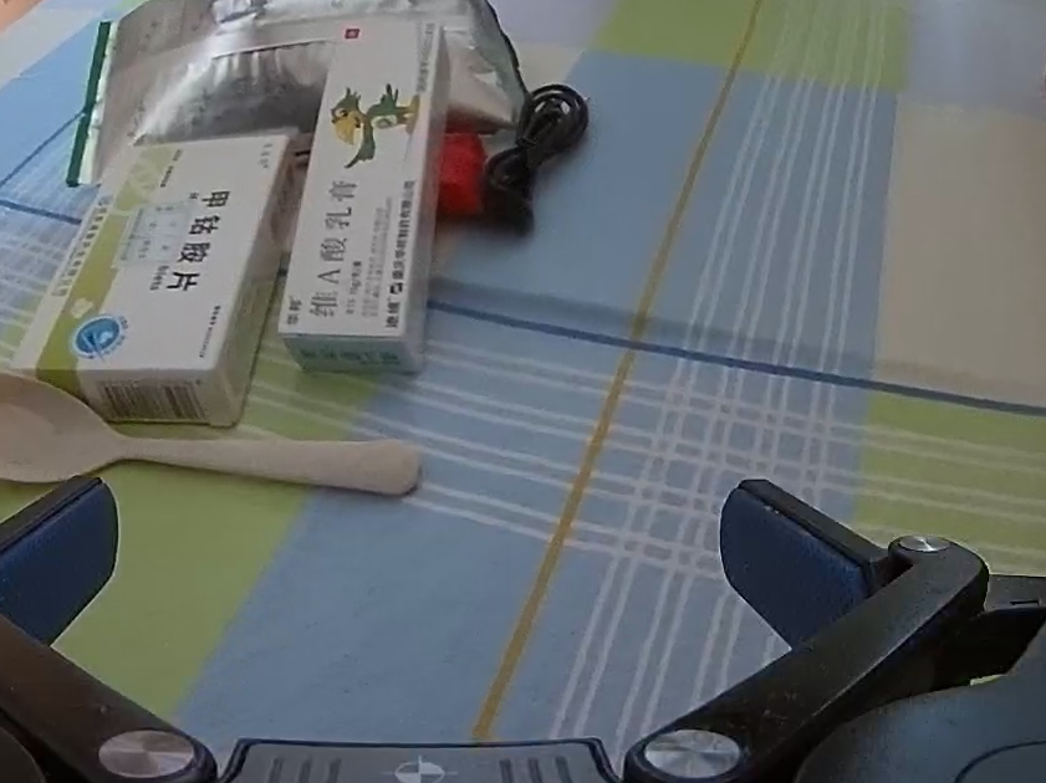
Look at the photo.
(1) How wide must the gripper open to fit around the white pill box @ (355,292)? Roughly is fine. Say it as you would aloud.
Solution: Forty-three millimetres
